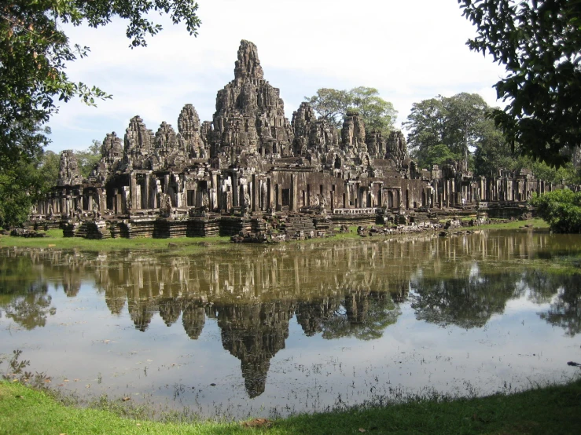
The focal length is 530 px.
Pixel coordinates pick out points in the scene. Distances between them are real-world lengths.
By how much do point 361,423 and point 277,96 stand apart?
63.7 metres

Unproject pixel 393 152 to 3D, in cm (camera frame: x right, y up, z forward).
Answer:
(1198, 754, 6209)

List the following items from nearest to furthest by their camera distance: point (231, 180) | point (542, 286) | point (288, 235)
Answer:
point (542, 286)
point (288, 235)
point (231, 180)

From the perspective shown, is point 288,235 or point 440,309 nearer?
point 440,309

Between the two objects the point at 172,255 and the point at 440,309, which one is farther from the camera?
the point at 172,255

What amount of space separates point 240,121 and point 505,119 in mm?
34957

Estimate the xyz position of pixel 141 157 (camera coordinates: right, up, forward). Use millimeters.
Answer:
(-12414, 4998, 44375)

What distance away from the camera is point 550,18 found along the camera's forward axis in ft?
23.2

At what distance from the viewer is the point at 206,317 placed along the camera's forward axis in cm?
1123

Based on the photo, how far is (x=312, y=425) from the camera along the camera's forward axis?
5.46 meters

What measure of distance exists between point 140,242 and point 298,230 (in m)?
7.84

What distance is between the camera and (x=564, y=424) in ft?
16.8

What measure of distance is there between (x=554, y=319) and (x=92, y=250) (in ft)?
62.2

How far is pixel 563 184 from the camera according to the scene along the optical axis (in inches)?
2103

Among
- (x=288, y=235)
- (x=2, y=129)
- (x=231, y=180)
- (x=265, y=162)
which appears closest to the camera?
(x=2, y=129)

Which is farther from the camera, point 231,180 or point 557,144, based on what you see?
point 231,180

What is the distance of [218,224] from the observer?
28422 millimetres

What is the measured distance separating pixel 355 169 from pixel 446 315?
34101mm

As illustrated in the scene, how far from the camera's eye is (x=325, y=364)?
8211mm

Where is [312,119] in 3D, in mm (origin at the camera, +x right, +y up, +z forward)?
(2837, 12614, 68812)

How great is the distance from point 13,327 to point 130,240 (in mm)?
16133

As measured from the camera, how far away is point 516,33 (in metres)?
6.83

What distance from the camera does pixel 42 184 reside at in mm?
13430
